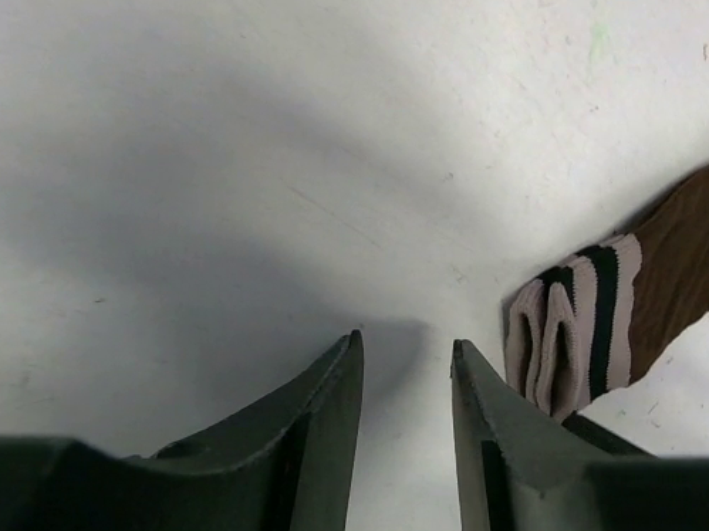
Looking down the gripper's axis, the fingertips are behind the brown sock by 4.0 centimeters.
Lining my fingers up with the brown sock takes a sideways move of 6.7 centimeters right.
